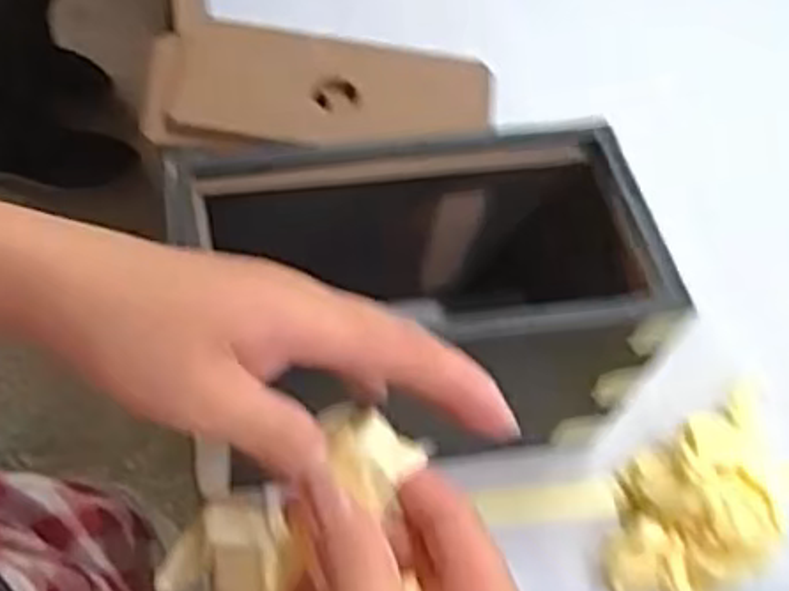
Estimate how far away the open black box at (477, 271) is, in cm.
49.5
